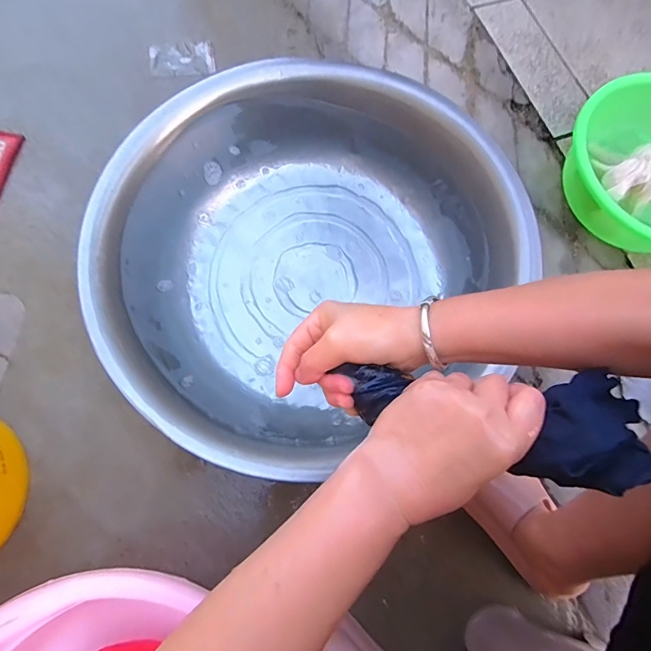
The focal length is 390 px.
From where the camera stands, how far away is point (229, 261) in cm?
59.3

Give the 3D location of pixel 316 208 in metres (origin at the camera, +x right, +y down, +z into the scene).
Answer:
(-0.015, -0.187, 0.623)

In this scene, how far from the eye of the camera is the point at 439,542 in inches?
21.49

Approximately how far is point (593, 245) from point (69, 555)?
2.914 feet

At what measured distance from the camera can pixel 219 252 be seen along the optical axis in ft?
1.947

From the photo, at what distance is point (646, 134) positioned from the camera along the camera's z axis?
2.029 ft

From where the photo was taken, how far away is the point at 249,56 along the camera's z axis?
76.1 cm

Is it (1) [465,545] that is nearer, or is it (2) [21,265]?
(1) [465,545]

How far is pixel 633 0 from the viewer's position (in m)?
0.813

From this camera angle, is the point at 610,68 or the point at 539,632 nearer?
the point at 539,632

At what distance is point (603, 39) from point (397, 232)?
608 mm

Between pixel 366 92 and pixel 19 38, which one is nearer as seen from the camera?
pixel 366 92

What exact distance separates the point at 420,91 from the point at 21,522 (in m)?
0.808

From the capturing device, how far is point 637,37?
0.769 meters

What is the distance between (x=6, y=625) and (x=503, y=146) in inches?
35.40

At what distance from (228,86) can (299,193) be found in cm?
17.4

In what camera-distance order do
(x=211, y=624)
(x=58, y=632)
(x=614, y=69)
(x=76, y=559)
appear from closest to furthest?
1. (x=211, y=624)
2. (x=58, y=632)
3. (x=76, y=559)
4. (x=614, y=69)

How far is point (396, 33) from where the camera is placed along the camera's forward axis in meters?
0.760

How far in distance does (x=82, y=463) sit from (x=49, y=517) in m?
0.082

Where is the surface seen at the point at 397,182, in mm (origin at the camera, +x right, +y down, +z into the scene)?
(116, -230, 627)

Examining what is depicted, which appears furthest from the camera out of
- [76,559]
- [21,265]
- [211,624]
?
[21,265]

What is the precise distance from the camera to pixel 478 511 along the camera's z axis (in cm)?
53.7

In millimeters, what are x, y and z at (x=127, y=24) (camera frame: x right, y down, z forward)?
(-408, -619, 802)
